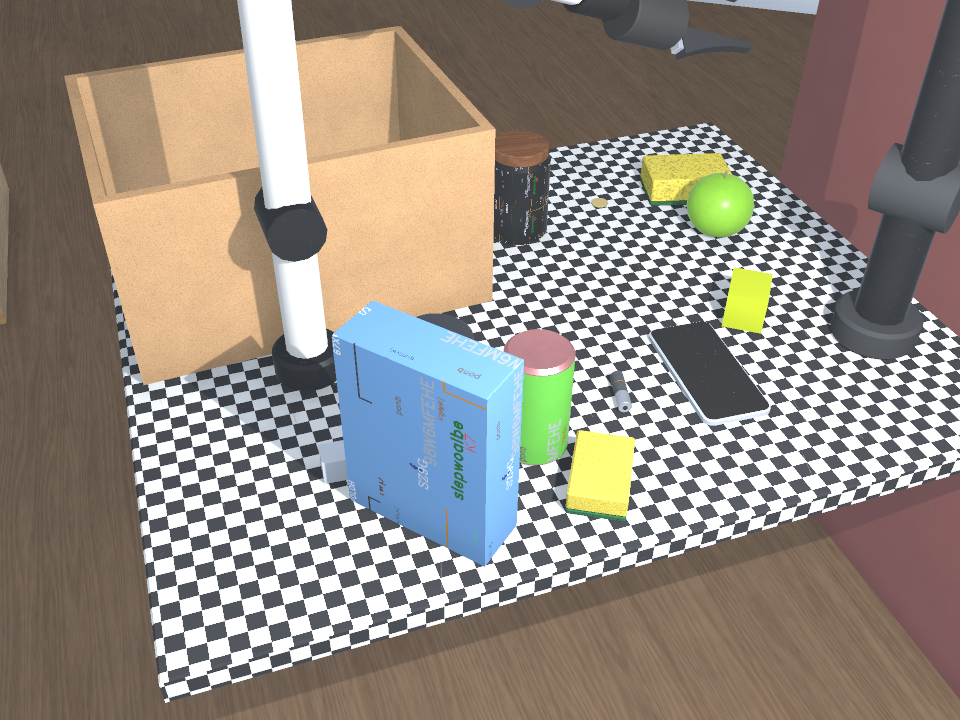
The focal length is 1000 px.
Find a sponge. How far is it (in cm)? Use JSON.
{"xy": [600, 476], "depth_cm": 91.6}
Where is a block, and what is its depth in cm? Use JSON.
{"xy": [747, 300], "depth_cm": 110.4}
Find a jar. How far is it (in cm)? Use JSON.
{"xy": [521, 187], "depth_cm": 120.1}
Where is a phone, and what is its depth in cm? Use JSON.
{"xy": [709, 373], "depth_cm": 105.9}
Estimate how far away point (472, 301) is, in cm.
115.9
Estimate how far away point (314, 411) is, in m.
1.021
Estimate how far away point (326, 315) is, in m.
1.089
